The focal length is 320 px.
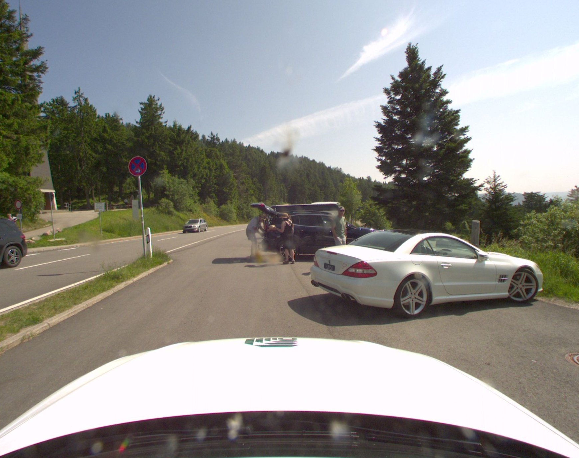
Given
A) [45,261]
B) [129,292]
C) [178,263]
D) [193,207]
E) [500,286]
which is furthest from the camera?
[193,207]

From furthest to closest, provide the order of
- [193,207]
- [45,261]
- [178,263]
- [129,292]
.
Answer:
[193,207] → [45,261] → [178,263] → [129,292]

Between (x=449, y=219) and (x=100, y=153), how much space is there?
64979mm

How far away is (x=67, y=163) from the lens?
5592 centimetres

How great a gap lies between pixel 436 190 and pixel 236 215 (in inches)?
2319

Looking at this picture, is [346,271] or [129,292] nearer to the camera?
[346,271]

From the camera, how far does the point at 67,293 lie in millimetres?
5912

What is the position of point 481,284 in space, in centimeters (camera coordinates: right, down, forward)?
(323, 92, 576)

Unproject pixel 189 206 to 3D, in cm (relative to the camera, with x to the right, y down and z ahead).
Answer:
(-1740, -385, 5403)

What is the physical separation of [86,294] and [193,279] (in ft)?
7.71

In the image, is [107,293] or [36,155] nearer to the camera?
[107,293]

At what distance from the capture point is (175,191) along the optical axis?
48727 millimetres

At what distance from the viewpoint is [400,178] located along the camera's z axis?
60.4ft

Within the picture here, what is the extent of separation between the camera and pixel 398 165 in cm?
2045

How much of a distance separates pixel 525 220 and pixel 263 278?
85.7ft

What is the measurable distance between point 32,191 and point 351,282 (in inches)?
1317

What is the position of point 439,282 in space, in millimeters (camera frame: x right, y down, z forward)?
(2368, 824, 5352)

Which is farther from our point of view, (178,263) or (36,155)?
(36,155)

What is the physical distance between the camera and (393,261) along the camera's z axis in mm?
5077

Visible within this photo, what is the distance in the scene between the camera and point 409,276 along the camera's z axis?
508 cm

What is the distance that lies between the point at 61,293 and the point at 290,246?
6.15 m

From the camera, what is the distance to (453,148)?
1735 centimetres

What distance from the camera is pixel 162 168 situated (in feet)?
186
